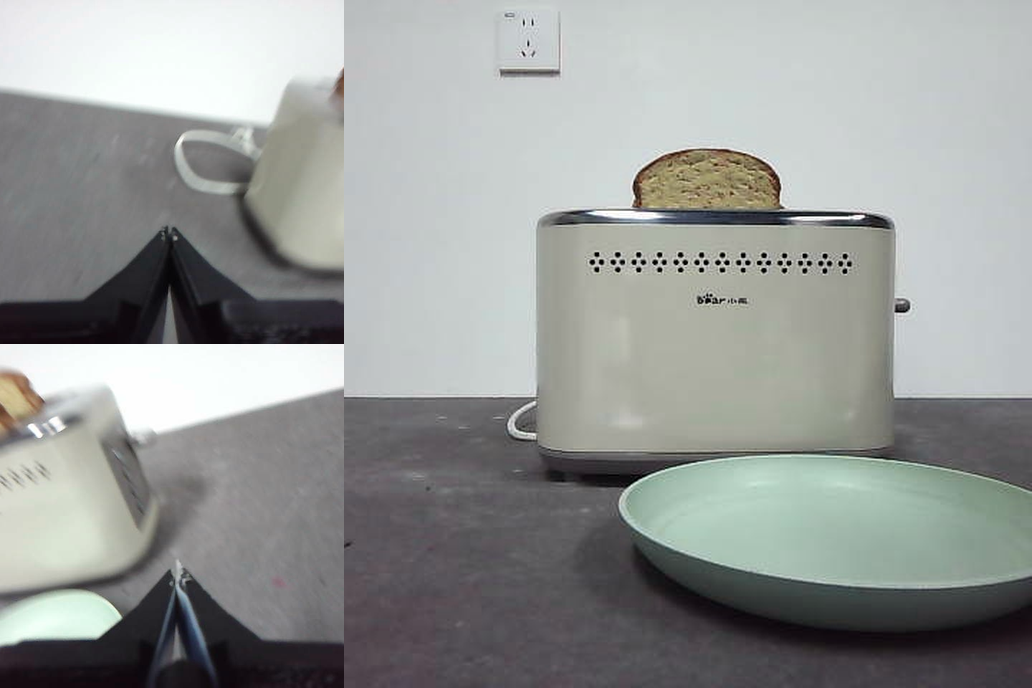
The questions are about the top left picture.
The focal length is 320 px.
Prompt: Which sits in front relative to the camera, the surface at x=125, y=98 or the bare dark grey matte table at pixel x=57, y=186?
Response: The bare dark grey matte table at pixel x=57, y=186

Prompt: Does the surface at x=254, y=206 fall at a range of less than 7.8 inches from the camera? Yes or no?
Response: No

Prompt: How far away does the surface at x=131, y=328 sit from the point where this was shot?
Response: 2.6 inches

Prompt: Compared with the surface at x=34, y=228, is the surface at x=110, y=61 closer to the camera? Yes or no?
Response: No

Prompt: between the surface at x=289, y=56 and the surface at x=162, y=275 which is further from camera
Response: The surface at x=289, y=56

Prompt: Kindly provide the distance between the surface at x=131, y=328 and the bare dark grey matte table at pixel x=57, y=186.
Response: 16.0 inches

